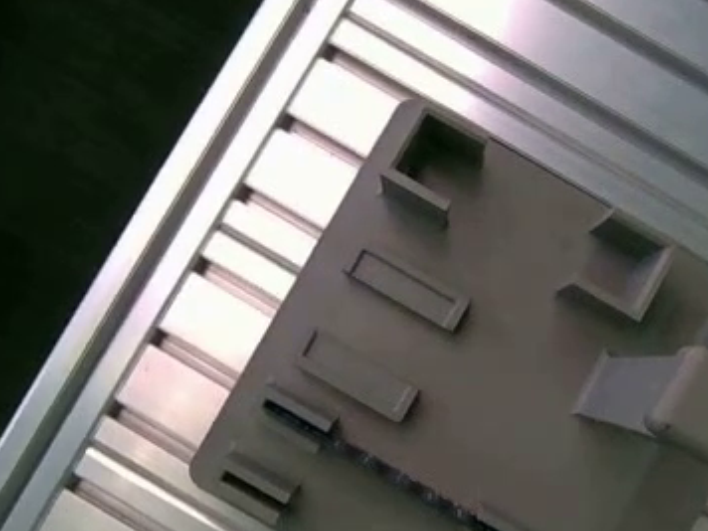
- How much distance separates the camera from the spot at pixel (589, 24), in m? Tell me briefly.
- 0.384 metres.
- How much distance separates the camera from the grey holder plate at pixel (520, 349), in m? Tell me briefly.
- 0.358 metres.
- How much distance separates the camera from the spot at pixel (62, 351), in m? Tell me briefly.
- 0.381 metres.
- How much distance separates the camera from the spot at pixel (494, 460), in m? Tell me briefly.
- 0.353 metres.
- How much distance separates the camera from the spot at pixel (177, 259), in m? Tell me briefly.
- 0.382 metres.
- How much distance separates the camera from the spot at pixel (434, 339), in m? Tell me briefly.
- 0.361 metres.
